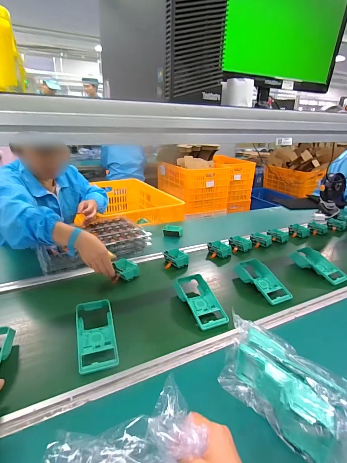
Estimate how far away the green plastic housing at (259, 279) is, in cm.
83.4
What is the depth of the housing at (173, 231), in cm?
118.7
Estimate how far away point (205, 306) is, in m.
0.72
